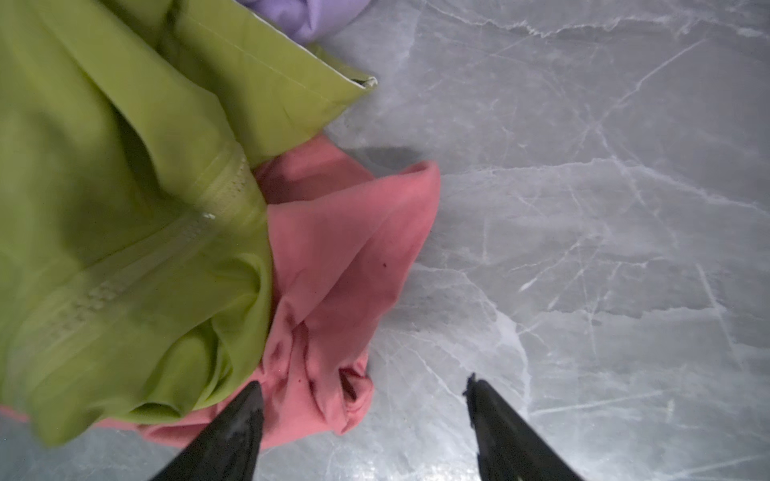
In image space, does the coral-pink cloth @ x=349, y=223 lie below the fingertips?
No.

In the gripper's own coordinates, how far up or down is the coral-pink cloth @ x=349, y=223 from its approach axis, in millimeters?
The TCP, moving up or down in the gripper's frame to center on the coral-pink cloth @ x=349, y=223, needs to go 37 mm up.

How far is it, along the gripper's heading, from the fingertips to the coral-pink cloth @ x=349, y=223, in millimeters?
Approximately 62 mm.

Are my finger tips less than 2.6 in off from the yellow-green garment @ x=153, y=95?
No

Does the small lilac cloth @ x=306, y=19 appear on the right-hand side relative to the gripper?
No

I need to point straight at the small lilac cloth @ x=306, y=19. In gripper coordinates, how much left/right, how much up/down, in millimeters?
Shift 32 mm to the left and 124 mm up.

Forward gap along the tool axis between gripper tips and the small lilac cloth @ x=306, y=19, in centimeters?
Close to 11.8 cm.

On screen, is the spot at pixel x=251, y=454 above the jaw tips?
No.

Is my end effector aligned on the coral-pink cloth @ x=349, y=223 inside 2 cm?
No

